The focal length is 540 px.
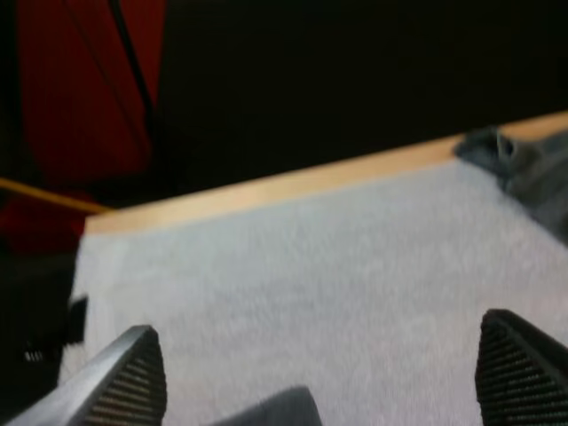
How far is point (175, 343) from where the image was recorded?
0.610 meters

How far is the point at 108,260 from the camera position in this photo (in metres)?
0.730

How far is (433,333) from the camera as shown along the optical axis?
0.572m

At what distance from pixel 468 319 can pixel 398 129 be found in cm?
41.6

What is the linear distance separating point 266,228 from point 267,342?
187mm

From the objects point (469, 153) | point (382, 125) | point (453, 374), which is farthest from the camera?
point (382, 125)

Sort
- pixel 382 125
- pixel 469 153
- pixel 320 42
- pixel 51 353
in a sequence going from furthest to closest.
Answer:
pixel 320 42 → pixel 382 125 → pixel 469 153 → pixel 51 353

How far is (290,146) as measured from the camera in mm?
1049

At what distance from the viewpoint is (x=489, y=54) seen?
97.2cm

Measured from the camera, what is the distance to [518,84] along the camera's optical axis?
35.66 inches

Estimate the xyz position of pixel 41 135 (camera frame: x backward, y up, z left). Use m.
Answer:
(-1.332, 0.213, 0.622)

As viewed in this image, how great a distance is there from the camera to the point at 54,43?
116.5 cm

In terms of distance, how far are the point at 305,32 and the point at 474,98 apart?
1.258 feet

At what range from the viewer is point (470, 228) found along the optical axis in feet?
2.225

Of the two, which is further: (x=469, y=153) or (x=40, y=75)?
(x=40, y=75)

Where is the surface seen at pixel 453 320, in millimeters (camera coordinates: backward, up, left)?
(-580, -105, -169)

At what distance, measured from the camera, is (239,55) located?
1.122 meters

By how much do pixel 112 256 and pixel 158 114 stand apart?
507mm

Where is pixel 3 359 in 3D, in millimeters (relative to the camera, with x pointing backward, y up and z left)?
(-624, -158, 335)

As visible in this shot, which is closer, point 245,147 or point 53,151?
point 245,147

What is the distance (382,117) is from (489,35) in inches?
10.98

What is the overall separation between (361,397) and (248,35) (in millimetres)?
820

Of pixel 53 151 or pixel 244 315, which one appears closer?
pixel 244 315
